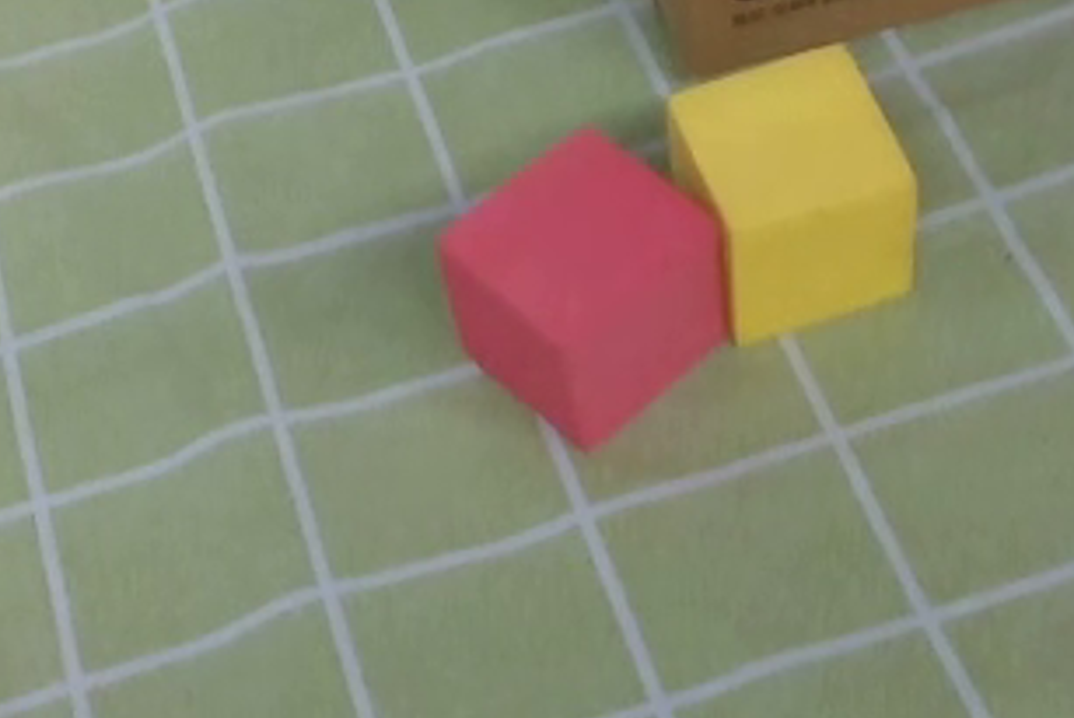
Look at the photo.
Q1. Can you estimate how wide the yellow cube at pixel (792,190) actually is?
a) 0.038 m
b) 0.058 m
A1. a

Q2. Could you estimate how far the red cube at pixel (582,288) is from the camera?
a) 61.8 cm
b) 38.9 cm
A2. b

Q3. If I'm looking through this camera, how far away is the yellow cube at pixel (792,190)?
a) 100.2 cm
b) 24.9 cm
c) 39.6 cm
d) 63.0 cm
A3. c

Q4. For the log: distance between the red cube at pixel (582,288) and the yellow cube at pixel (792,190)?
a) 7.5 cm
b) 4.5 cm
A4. b

